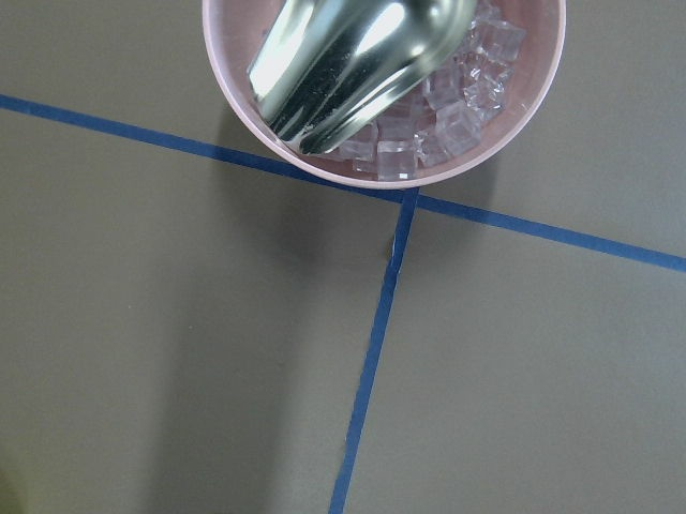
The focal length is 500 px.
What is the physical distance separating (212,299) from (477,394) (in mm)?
204

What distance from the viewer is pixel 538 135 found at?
0.368 meters

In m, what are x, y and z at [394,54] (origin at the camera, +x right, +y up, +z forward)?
(0.030, 0.118, 0.289)

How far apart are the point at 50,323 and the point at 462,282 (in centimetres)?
30.1

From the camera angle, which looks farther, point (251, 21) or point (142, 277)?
point (142, 277)

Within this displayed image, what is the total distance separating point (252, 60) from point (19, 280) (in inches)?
9.18

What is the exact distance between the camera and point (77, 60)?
1.210 ft

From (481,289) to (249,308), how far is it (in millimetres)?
170

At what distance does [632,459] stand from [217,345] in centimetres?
31.2

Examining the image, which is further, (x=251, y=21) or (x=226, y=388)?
(x=226, y=388)

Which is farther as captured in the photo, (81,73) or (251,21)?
(81,73)

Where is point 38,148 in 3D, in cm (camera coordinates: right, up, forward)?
(-22.7, 7.9, 36.6)

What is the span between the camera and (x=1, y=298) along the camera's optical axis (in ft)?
1.182

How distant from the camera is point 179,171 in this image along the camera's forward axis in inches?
14.38

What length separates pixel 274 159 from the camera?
36.6 centimetres

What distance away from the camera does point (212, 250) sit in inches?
14.28

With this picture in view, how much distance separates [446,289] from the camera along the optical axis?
14.24 inches

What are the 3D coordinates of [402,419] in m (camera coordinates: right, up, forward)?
(0.042, -0.118, 0.357)

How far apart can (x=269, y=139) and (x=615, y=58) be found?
10.78 inches

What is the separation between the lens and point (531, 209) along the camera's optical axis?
365 millimetres

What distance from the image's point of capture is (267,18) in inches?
12.88
